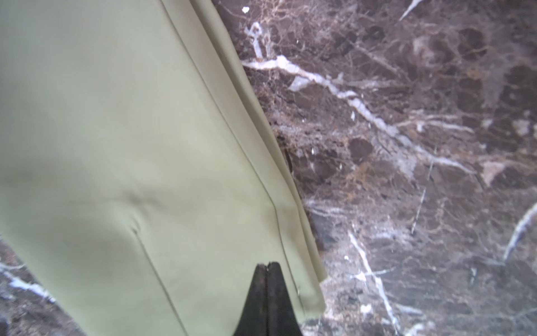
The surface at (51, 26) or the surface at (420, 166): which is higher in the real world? It's the surface at (51, 26).
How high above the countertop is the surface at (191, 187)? Its height is 0.017 m.
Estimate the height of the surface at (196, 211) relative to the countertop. It's 0.018 m up.
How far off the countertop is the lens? It's 0.135 m up.
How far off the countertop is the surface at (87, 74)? Its height is 0.021 m.
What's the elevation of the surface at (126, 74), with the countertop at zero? It's 0.020 m up.
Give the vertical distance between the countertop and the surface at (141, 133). It's 0.021 m up.
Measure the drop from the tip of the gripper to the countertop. The drop is 0.051 m.
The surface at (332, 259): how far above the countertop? Its height is 0.000 m.
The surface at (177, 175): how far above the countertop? Its height is 0.019 m.
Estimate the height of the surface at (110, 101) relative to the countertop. It's 0.021 m up.
